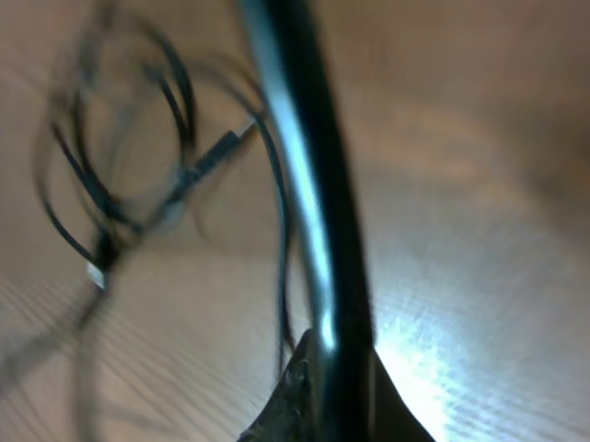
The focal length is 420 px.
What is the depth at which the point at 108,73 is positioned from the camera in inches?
11.34

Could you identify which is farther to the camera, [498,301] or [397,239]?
[397,239]

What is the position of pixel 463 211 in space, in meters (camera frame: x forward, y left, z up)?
(0.169, -0.070, 0.004)

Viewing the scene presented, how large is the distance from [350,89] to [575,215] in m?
0.109

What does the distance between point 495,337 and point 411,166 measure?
0.258 feet

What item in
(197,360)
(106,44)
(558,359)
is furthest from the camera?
(106,44)

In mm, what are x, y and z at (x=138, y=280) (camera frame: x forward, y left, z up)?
(275, 100, -38)

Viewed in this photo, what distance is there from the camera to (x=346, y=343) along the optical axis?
0.277ft

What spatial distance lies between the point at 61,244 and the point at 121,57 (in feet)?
0.472

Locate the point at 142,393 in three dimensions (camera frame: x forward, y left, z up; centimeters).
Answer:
(27.5, 9.8, -11.1)

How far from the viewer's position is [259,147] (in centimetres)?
22.3

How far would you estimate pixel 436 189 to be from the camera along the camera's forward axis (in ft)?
0.572

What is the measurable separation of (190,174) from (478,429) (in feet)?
0.643

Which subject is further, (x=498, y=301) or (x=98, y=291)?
(x=98, y=291)

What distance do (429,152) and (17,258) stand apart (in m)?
0.338

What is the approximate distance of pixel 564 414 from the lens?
0.493ft

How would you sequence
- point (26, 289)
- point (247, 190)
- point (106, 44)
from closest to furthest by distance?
point (247, 190)
point (106, 44)
point (26, 289)

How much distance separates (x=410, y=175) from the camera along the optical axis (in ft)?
0.592

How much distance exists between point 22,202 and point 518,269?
0.359 m

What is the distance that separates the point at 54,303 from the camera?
325mm

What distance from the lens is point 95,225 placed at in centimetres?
29.7

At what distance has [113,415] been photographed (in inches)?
11.45

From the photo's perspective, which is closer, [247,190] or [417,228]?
[417,228]
